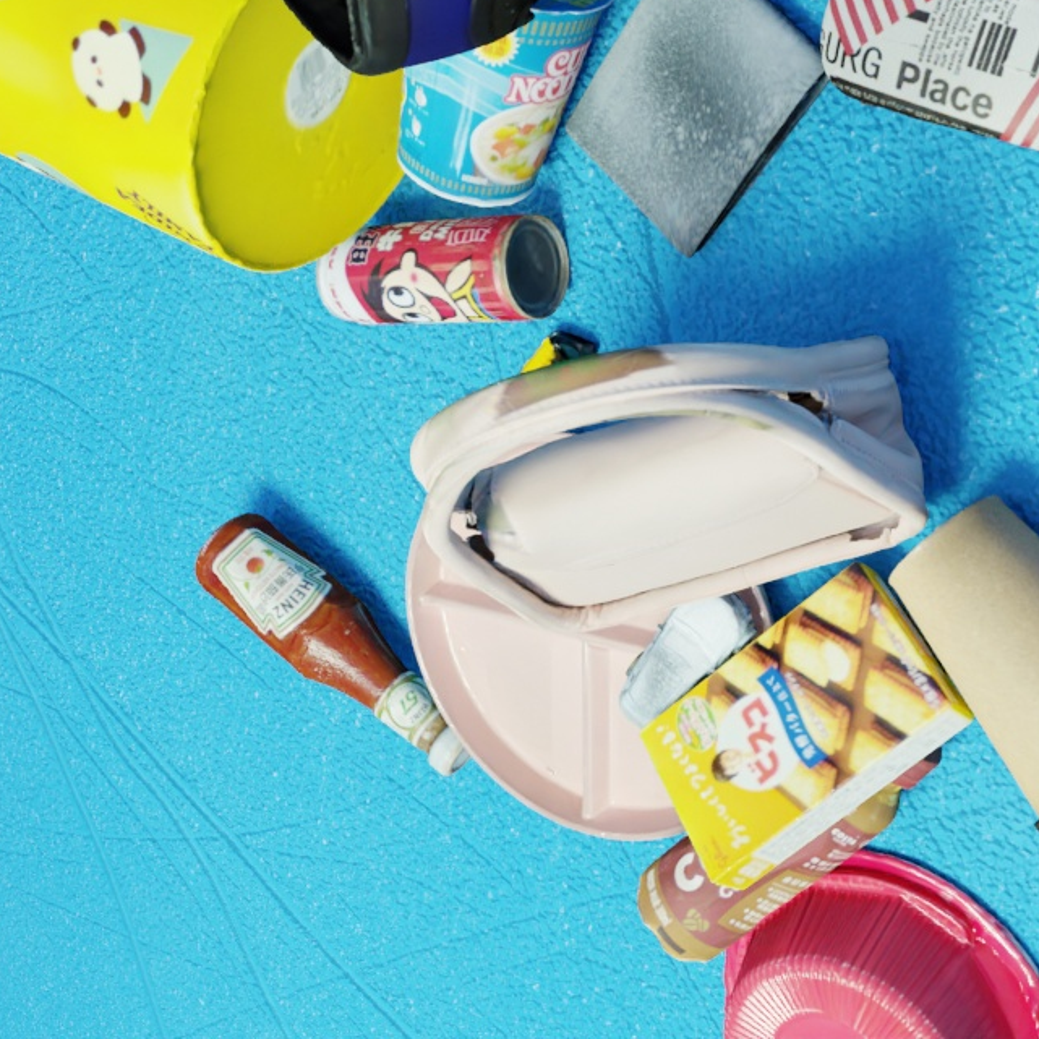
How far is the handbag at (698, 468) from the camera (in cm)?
60.6
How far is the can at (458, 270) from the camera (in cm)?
77.5
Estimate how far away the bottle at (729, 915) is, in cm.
73.2
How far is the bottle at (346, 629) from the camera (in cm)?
89.2
